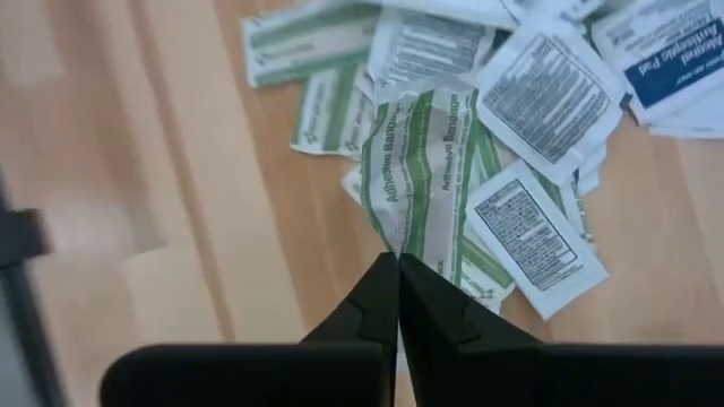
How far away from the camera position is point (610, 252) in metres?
0.15

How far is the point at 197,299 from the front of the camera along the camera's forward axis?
18.4 cm

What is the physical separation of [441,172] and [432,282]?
0.03 m

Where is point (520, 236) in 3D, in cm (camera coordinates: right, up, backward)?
(6.7, -1.4, -15.5)

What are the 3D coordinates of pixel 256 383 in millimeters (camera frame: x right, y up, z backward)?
(-10, -18, -35)

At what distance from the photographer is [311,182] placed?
172 millimetres

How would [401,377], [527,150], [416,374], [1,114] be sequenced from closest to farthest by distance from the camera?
[416,374] < [527,150] < [401,377] < [1,114]

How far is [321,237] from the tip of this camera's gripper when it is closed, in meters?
0.07

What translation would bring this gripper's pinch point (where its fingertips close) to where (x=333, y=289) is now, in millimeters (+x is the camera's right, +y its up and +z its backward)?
(-25, -22, -64)

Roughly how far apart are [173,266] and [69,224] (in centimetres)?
6.4

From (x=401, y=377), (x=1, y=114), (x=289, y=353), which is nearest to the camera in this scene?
(x=289, y=353)

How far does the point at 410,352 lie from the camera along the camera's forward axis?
0.286 ft

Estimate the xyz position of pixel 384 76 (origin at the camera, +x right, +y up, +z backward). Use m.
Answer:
(0.009, 0.054, -0.156)

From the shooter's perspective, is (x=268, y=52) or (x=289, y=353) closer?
(x=289, y=353)

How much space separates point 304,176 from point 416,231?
0.273 ft

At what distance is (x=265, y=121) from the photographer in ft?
0.57

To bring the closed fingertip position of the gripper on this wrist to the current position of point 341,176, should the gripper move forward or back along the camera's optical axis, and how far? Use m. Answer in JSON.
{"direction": "forward", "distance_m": 0.060}

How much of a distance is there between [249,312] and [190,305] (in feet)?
0.10

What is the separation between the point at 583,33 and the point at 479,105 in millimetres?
49

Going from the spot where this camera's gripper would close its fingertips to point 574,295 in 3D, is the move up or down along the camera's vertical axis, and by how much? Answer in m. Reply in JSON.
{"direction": "down", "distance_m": 0.021}

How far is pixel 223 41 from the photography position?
17.5 centimetres

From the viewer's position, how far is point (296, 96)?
17.0cm

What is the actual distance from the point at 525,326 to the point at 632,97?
10.5 cm

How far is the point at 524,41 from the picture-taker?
0.14 metres

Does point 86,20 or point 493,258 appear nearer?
point 493,258

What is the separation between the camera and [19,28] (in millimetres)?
191

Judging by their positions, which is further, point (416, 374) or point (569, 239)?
point (569, 239)
